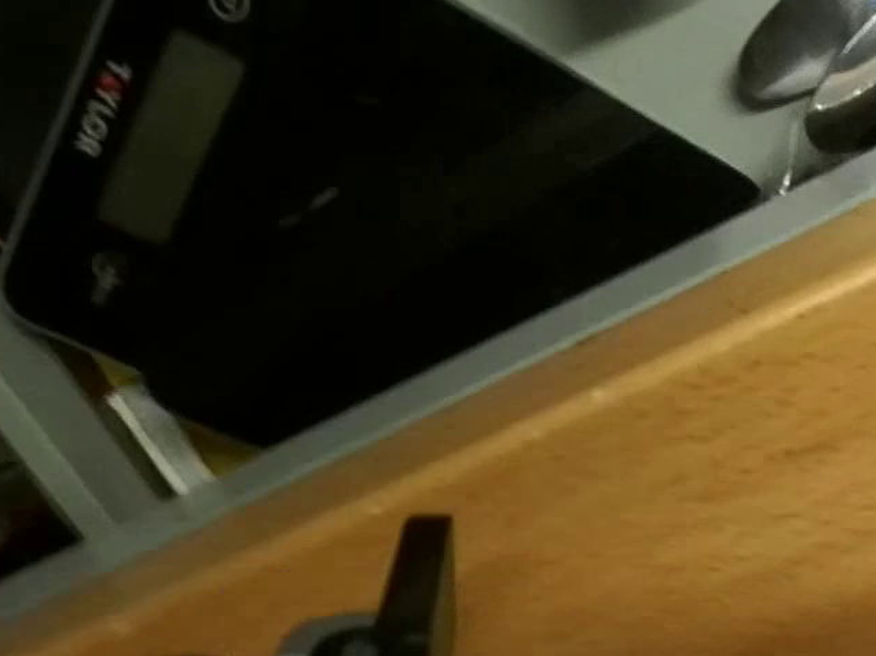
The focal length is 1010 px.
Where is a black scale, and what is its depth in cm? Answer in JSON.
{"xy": [340, 184], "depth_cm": 29.3}
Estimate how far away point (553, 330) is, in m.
0.250
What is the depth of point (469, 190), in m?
0.294
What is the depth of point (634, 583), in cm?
21.5
